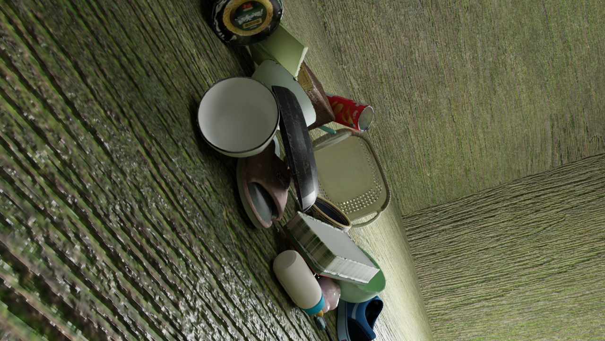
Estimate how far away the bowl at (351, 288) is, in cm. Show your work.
Opposite edges: (374, 259), (341, 299)
True span ≈ 10.9 cm
Apparent span = √((374 − 341)² + (299 − 259)²) = 52 px
Focal length ≈ 430 px
Distance = focal length × true span ÷ apparent span = 430 × 10.9 ÷ 52 = 90.1 cm
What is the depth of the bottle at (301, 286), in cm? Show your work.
Opposite edges: (280, 252), (320, 312)
True span ≈ 11.7 cm
Apparent span = √((320 − 280)² + (312 − 252)²) = 72 px
Distance = focal length × true span ÷ apparent span = 430 × 11.7 ÷ 72 = 69.9 cm
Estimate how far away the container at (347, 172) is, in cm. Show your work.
Opposite edges: (329, 133), (369, 224)
True span ≈ 25.7 cm
Apparent span = √((369 − 329)² + (224 − 133)²) = 99 px
Distance = focal length × true span ÷ apparent span = 430 × 25.7 ÷ 99 = 111.6 cm
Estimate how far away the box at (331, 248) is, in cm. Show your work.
Opposite edges: (297, 211), (363, 284)
True span ≈ 17.8 cm
Apparent span = √((363 − 297)² + (284 − 211)²) = 98 px
Distance = focal length × true span ÷ apparent span = 430 × 17.8 ÷ 98 = 78.1 cm
